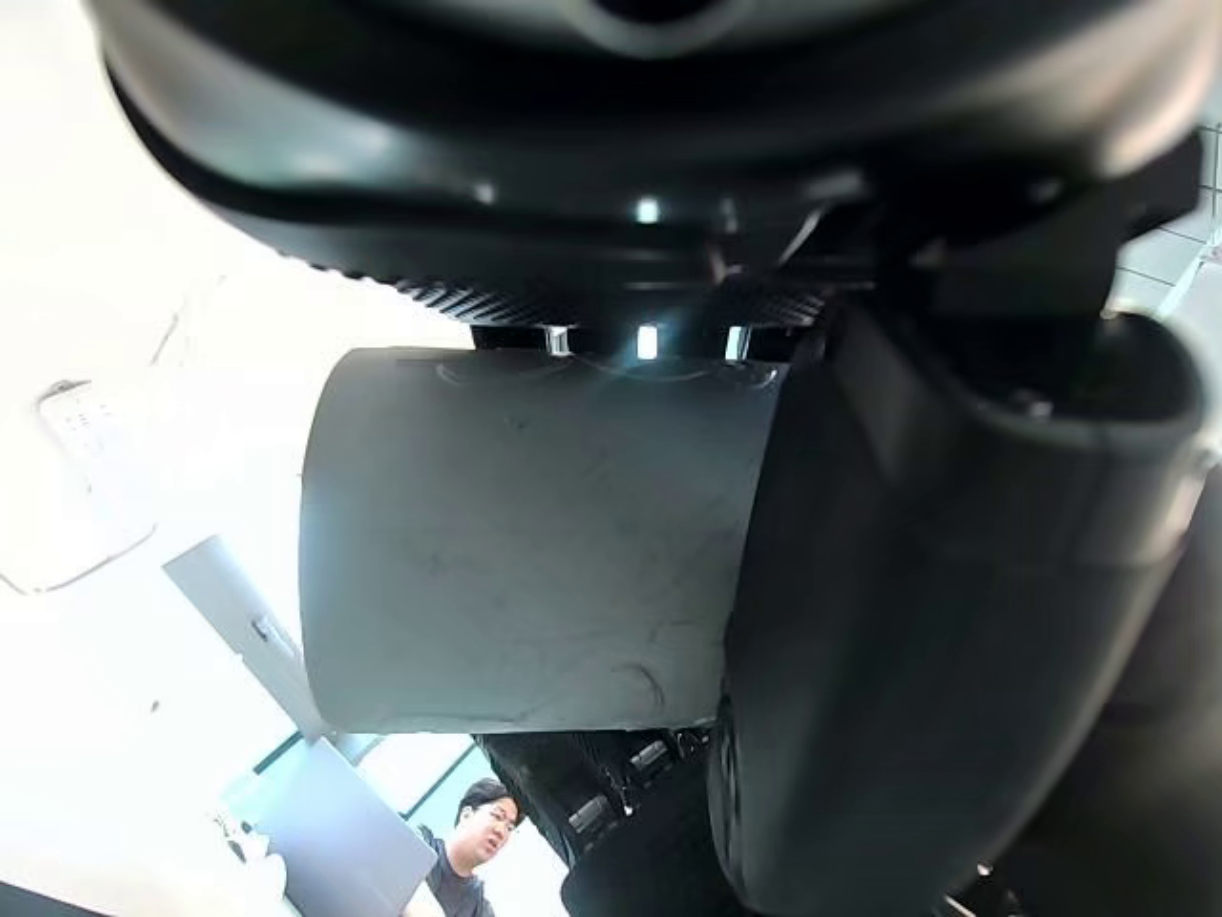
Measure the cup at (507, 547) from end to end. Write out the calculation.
Real span ≈ 5.7 cm
Endpoints: (300, 533), (738, 563)
Span in pixels = √((738 - 300)² + (563 - 533)²) = 439 px
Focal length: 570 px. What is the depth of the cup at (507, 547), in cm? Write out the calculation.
Distance from the camera = focal length · real span / span in pixels = 570 · 5.7 / 439 = 7.4 cm
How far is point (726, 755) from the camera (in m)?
0.075
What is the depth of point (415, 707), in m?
0.079
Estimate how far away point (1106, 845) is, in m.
0.104
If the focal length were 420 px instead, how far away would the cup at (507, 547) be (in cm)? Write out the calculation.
Distance from the camera = focal length · real span / span in pixels = 420 · 5.7 / 439 = 5.5 cm
